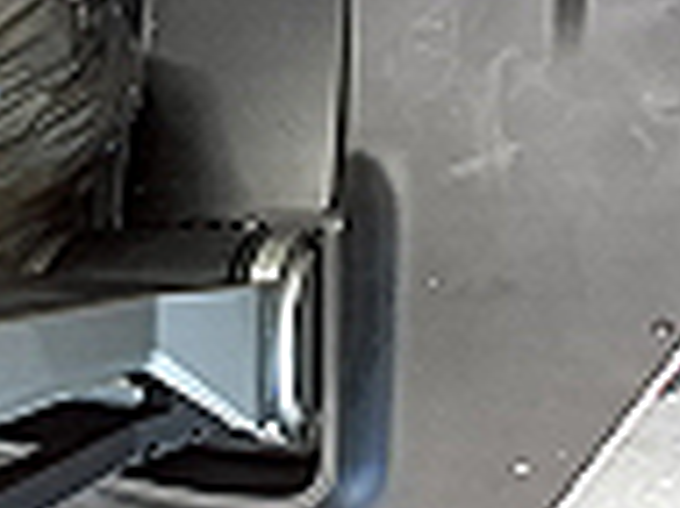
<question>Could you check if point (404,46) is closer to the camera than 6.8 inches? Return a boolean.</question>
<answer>false</answer>
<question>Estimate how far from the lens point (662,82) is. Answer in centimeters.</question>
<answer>Depth: 37.5 centimeters.</answer>
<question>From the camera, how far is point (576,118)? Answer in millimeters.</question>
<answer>Roughly 384 millimeters from the viewpoint.</answer>
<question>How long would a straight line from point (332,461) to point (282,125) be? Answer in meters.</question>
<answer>My estimate is 0.233 meters.</answer>
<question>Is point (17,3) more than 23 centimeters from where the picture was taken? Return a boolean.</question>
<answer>true</answer>
